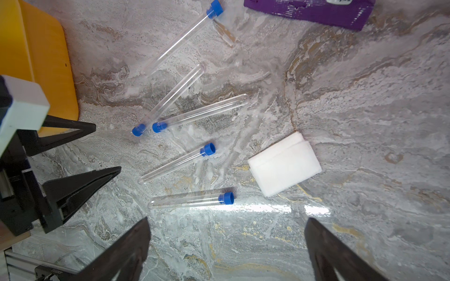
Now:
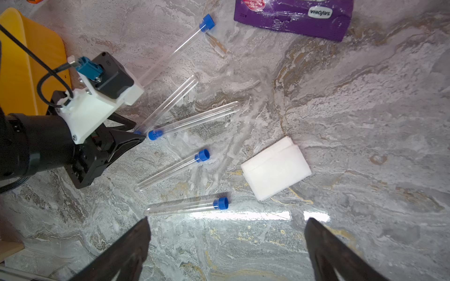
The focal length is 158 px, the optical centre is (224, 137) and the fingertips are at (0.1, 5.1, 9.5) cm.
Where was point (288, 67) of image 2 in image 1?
[301, 58]
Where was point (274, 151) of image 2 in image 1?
[283, 147]
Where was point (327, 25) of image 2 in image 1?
[347, 13]
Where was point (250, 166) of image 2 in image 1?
[257, 161]
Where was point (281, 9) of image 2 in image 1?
out of view
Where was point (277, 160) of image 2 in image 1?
[287, 156]
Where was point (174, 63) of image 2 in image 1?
[179, 52]
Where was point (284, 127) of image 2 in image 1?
[294, 122]
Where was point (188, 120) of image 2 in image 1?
[193, 112]
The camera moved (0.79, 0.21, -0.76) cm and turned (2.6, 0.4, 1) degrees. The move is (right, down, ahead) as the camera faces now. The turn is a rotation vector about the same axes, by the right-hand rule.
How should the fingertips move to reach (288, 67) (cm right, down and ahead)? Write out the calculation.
Same point in image 1: (301, 58)
Lens distortion: small
Corrected for the turn = (301, 58) rotated by (-2.6, -0.4, -1) degrees = (297, 66)
Disparity in x = 297 - 288 = 9 px, too small to triangulate
Depth by eye: about 20.1 cm
Right of the camera: about 8.1 cm
Down from the camera: about -8.3 cm
Offset = (right, down, depth) - fingertips = (8.1, -8.3, 20.1) - (0.1, 5.1, 9.5) = (8.0, -13.4, 10.6) cm
Between the fingers? no
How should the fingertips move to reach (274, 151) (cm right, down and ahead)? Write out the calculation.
Same point in image 1: (283, 147)
Lens distortion: small
Corrected for the turn = (283, 147) rotated by (-2.6, -0.4, -1) degrees = (282, 153)
Disparity in x = 282 - 274 = 8 px, too small to triangulate
Depth by eye: about 20.4 cm
Right of the camera = (x - centre x) * depth / focal length = (274 - 224) * 20.4 / 158 = 6.5 cm
Down from the camera = (y - centre y) * depth / focal length = (151 - 137) * 20.4 / 158 = 1.8 cm
Offset = (right, down, depth) - fingertips = (6.5, 1.8, 20.4) - (0.1, 5.1, 9.5) = (6.4, -3.3, 10.9) cm
Between the fingers? no
